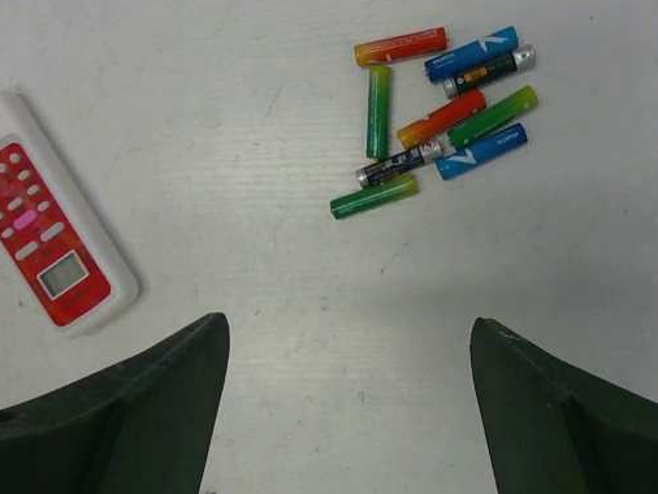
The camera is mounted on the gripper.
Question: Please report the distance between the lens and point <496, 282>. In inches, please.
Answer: Somewhere near 9.8 inches.

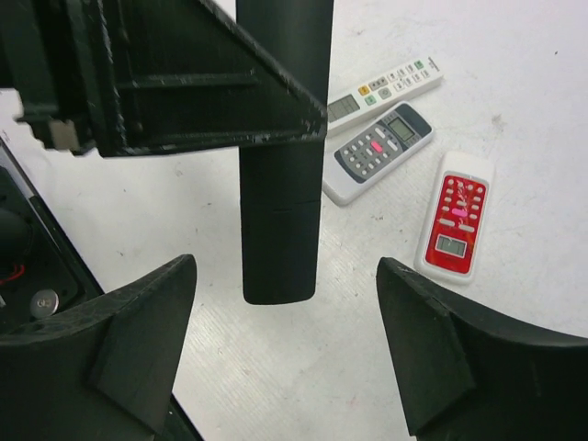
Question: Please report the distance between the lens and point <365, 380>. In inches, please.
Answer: Somewhere near 13.0 inches.

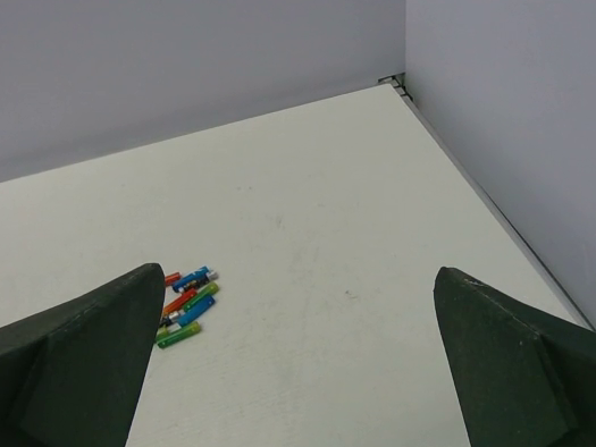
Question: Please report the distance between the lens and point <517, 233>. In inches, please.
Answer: Somewhere near 19.9 inches.

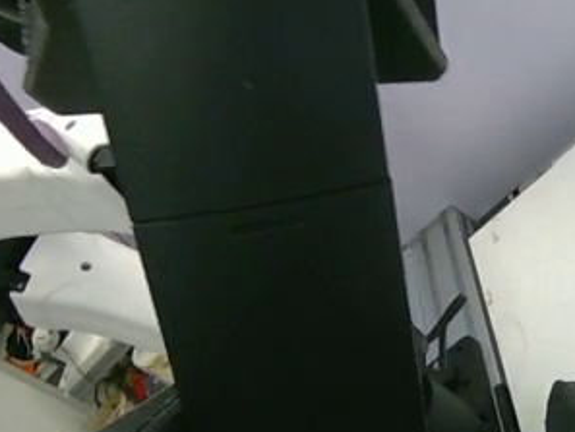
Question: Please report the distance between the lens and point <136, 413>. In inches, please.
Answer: Somewhere near 4.9 inches.

